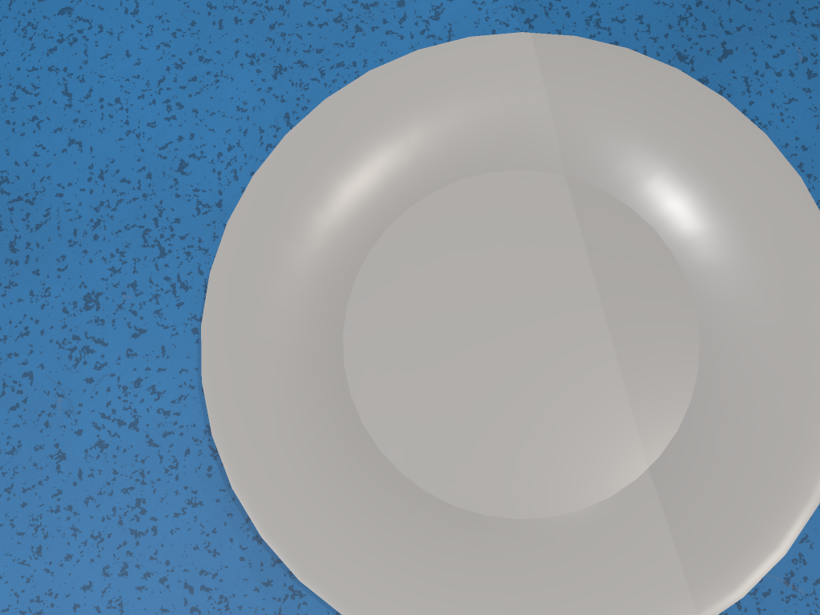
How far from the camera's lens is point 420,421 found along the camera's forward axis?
11.11 inches

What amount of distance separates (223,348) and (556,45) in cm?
12.8

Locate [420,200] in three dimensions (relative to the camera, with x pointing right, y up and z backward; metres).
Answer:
(0.003, 0.031, -0.296)

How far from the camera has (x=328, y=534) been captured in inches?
10.60

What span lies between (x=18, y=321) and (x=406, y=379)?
11.7 centimetres

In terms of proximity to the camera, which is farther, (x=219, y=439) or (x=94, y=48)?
(x=94, y=48)

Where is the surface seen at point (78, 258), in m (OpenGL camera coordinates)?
(-0.099, 0.015, -0.305)

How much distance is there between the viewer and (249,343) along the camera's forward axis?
0.28 meters

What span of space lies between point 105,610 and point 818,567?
0.19m

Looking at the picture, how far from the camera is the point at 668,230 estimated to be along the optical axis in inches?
11.31

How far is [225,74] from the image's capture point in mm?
314

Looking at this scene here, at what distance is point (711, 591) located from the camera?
25.7 cm

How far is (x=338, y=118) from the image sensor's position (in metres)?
0.29

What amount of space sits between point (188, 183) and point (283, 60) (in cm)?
4.8

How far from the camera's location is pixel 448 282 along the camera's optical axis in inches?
11.43

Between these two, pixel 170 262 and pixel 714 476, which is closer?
pixel 714 476

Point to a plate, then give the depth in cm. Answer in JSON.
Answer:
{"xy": [520, 339], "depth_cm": 28.5}

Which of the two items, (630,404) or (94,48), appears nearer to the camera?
(630,404)
